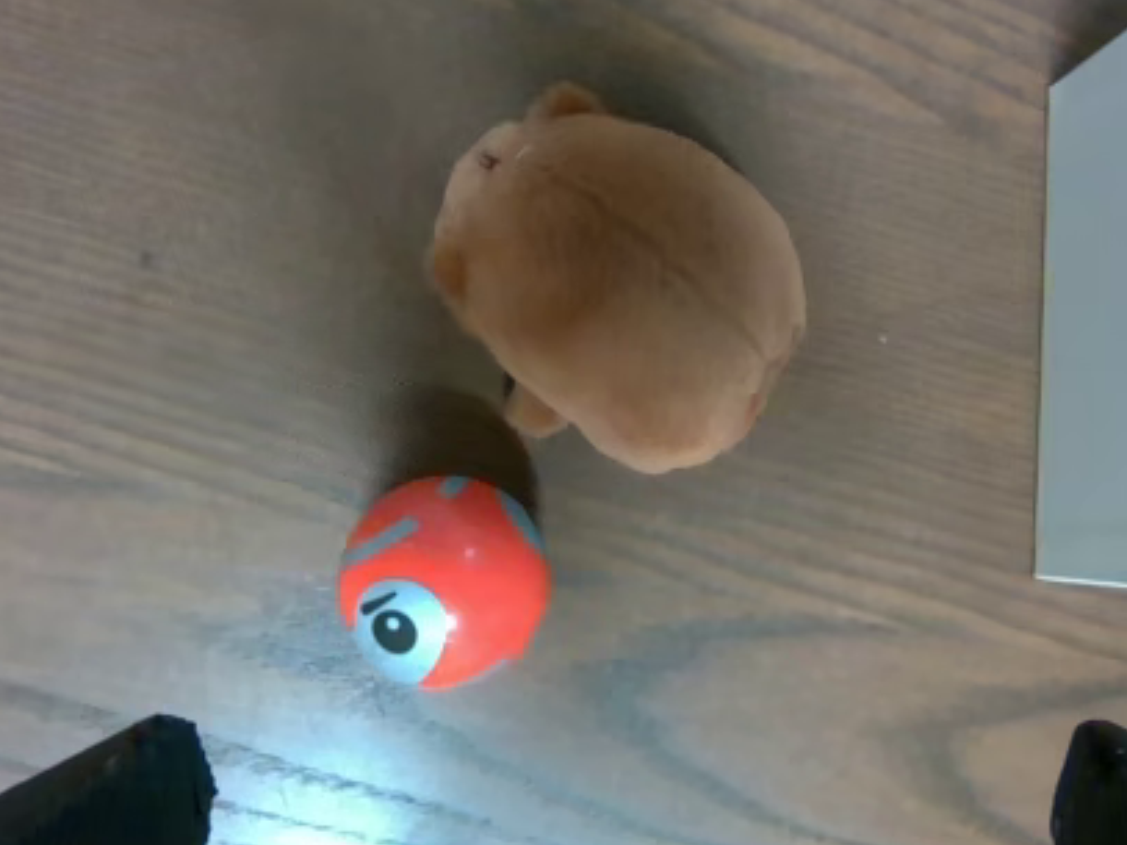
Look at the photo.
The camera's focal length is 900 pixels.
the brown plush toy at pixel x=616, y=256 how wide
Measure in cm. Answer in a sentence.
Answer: That'd be about 10.2 cm.
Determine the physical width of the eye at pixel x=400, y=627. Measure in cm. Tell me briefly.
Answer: Just about 2.4 cm.
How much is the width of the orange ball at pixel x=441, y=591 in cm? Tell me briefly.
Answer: Somewhere near 5.4 cm.
